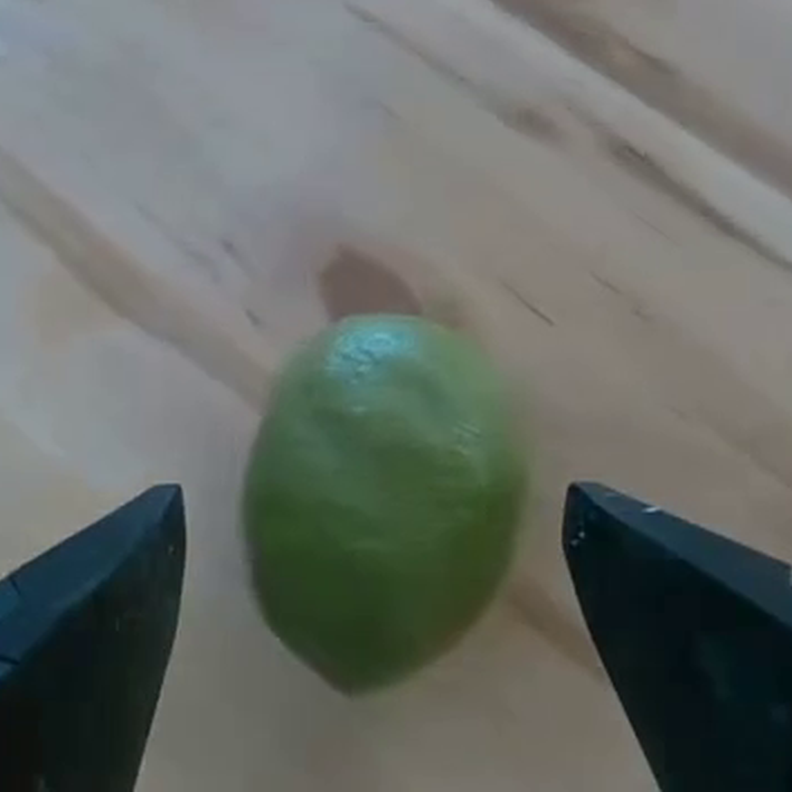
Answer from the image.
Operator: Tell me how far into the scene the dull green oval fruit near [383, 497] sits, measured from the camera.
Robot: 11.3 cm
